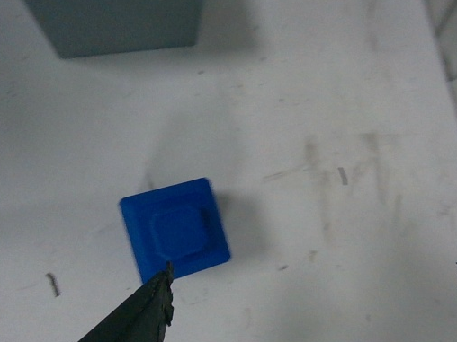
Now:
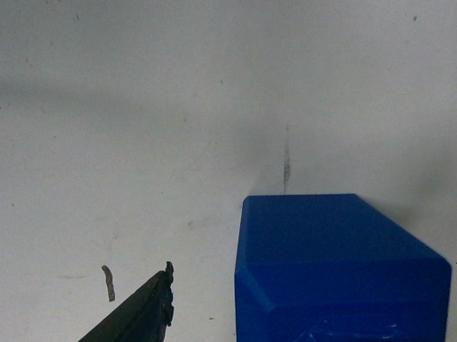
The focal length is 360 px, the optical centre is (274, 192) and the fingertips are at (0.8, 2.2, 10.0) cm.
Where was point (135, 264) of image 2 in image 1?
[69, 266]
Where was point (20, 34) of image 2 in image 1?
out of view
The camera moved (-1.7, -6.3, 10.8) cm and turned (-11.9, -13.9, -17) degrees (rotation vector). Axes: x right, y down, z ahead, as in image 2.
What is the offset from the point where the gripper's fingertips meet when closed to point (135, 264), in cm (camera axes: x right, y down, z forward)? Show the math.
Match in image 1: (69, 266)
Lens distortion: small
With the camera's turn undone = (69, 266) rotated by (11.9, 13.9, 17) degrees = (172, 143)
Parallax in y = 143 - 264 = -121 px
Pixels from centre = 143 - 192 = -49 px
Depth = (focal length × move down - pixels from centre × move ahead) / parallax = (360 × (-6.3) - (-49) × 10.8) / (-121) = (-2268 - (-529.2)) / (-121) = -1738.8 / (-121) = 14.4 cm
Right of the camera = (x - centre x) × depth / focal length = (135 - 274) × 14.4 / 360 = -5.6 cm
Down from the camera = (y - centre y) × depth / focal length = (264 - 192) × 14.4 / 360 = 2.9 cm
From the fingertips = (right, down, depth) - fingertips = (-5.6, 2.9, 14.4) - (0.8, 2.2, 10.0) = (-6.4, 0.7, 4.4) cm
Would closing now pinch that exact spot? no
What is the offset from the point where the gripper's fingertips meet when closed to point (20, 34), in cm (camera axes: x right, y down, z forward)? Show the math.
Match in image 1: out of view, so can't triangulate
Estimated depth ≈ 12.5 cm
Right of the camera ≈ -9.0 cm
Down from the camera ≈ -5.6 cm
From the fingertips = (right, down, depth) - fingertips = (-9.0, -5.6, 12.5) - (0.8, 2.2, 10.0) = (-9.8, -7.8, 2.5) cm
Would closing now pinch that exact spot? no
